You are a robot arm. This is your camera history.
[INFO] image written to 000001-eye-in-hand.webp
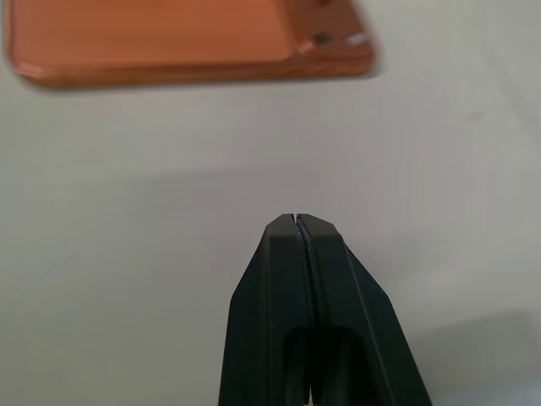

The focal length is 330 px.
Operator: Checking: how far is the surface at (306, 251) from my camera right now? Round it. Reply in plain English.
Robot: I'd say 7 cm.
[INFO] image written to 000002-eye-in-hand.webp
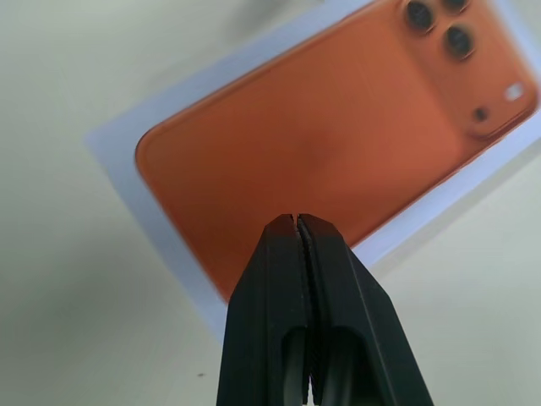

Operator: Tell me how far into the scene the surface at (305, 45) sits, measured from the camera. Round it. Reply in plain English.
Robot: The camera is 12 cm from the surface at (305, 45).
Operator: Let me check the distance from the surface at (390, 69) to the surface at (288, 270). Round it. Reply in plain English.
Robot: I get 10 cm.
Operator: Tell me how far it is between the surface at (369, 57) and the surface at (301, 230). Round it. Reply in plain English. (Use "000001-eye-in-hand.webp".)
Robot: approx 14 cm
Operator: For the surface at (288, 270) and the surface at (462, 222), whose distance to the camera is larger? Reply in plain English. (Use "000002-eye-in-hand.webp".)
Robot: The surface at (462, 222) is further away.
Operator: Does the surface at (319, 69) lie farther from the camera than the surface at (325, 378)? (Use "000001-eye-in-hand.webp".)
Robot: yes
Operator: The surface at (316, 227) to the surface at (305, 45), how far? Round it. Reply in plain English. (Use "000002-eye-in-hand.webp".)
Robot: Just about 8 cm.
